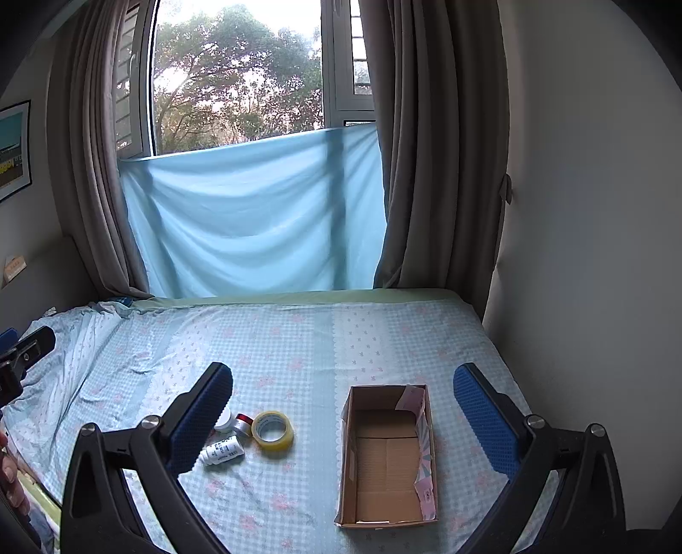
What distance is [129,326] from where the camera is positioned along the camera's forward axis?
887mm

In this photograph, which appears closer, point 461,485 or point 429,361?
point 461,485

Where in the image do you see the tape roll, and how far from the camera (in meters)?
[273,429], 0.582 meters

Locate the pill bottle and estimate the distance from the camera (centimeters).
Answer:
[223, 452], 47.8 centimeters

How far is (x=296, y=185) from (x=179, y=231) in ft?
2.087

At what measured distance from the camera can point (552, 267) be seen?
25.15 inches

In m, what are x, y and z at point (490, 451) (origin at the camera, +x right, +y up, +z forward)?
(0.056, -0.061, 0.074)

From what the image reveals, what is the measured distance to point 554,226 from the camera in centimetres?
60.8

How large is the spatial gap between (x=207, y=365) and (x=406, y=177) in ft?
2.983

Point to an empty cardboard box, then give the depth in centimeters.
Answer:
(386, 458), 50.3 centimeters

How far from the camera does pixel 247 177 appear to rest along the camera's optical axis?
1.014 metres

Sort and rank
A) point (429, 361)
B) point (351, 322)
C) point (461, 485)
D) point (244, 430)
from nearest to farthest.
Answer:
point (461, 485) → point (244, 430) → point (429, 361) → point (351, 322)

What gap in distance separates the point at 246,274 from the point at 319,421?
872 millimetres

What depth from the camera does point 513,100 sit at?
62.4 centimetres

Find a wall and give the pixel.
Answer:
(597, 255)

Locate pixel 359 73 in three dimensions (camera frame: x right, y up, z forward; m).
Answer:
(0.065, 0.876, 0.802)

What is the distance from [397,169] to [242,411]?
883 millimetres

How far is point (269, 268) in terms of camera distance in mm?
1241

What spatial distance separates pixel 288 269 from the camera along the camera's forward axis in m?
1.250

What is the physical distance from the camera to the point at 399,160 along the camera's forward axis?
79.0 cm

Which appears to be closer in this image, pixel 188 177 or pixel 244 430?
pixel 244 430
